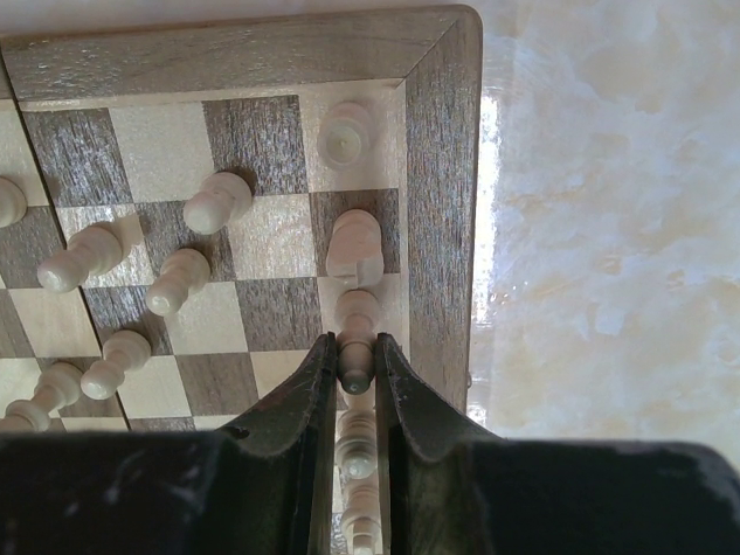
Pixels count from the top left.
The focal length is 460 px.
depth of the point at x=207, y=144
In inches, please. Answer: About 5.8 inches.
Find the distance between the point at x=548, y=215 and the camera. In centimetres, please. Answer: About 18.0 centimetres.
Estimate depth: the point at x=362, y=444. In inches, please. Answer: About 5.5 inches.
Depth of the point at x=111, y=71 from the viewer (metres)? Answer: About 0.138 metres.
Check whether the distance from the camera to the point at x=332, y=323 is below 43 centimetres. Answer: Yes.
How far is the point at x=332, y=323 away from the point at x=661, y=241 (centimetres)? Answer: About 13.6 centimetres.
